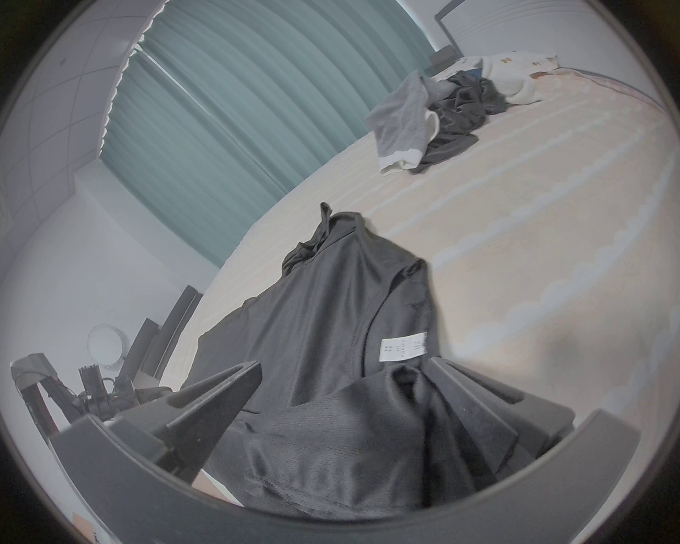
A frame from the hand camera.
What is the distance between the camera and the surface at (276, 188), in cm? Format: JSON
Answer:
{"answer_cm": 156.6}
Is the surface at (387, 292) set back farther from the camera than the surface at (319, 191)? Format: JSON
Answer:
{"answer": false}
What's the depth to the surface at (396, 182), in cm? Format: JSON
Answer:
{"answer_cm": 29.3}
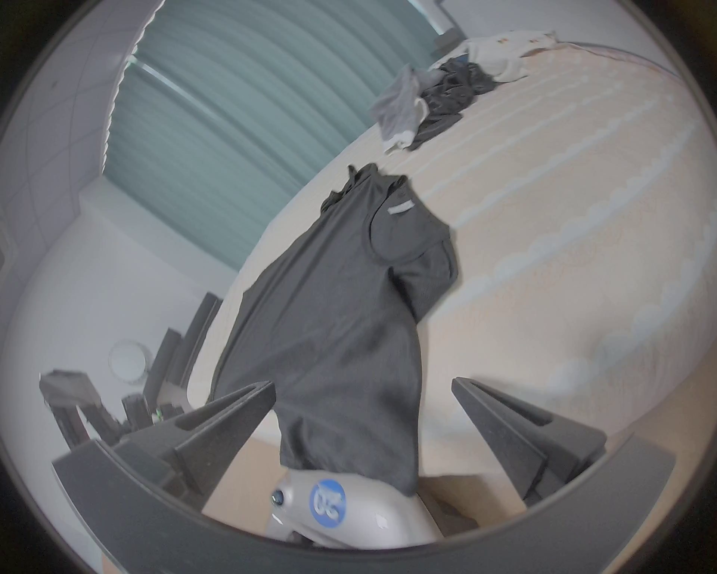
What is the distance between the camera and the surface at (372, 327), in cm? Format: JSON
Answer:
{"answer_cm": 16.3}
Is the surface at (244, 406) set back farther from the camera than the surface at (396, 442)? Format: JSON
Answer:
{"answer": false}
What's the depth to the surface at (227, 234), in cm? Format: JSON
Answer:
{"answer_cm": 199.3}
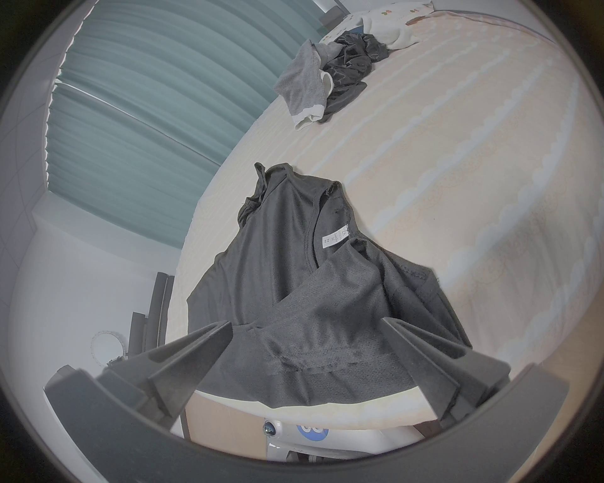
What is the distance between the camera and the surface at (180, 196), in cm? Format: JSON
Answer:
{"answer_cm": 160.0}
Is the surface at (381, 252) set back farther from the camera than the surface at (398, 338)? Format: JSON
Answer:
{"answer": true}
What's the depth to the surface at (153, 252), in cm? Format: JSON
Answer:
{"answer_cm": 188.4}
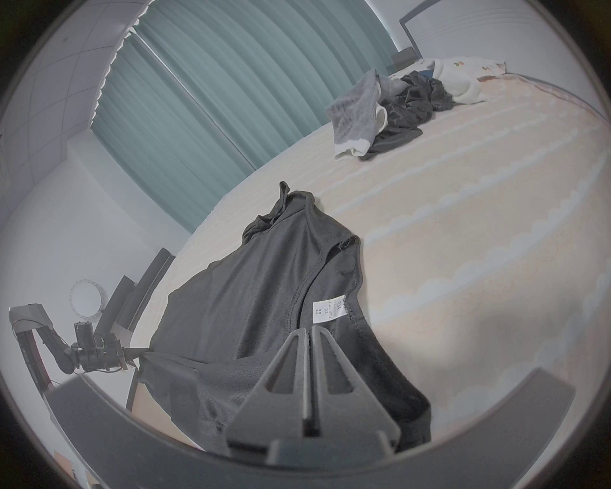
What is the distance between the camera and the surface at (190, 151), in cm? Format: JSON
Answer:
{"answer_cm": 142.0}
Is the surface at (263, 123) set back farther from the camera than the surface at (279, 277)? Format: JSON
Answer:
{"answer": true}
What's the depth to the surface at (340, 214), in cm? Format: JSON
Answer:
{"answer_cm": 21.9}
